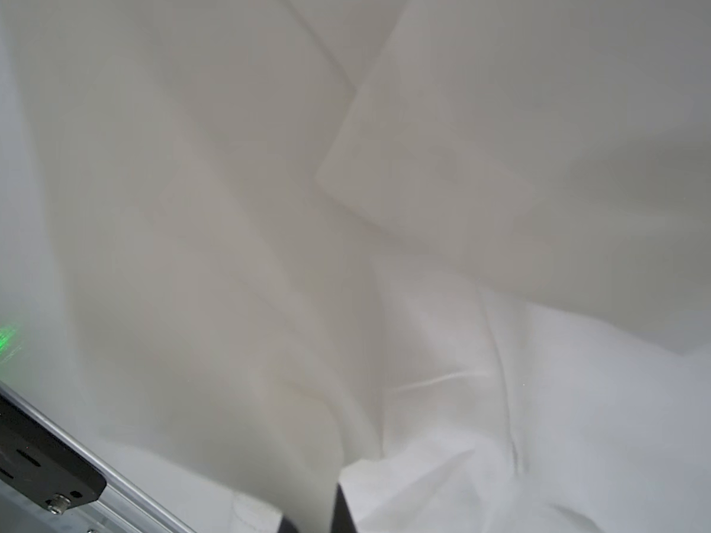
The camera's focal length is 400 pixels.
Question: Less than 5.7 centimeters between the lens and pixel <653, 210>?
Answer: no

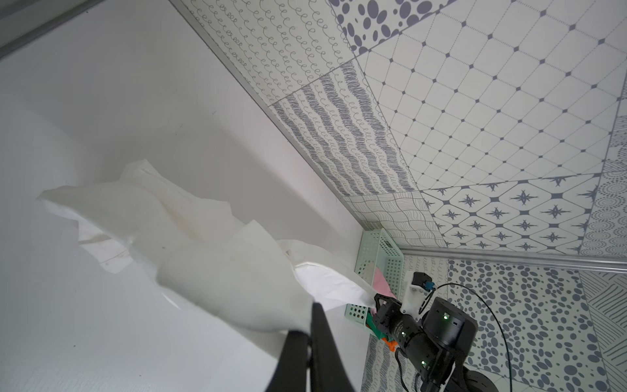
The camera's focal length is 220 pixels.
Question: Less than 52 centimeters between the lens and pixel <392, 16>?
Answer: yes

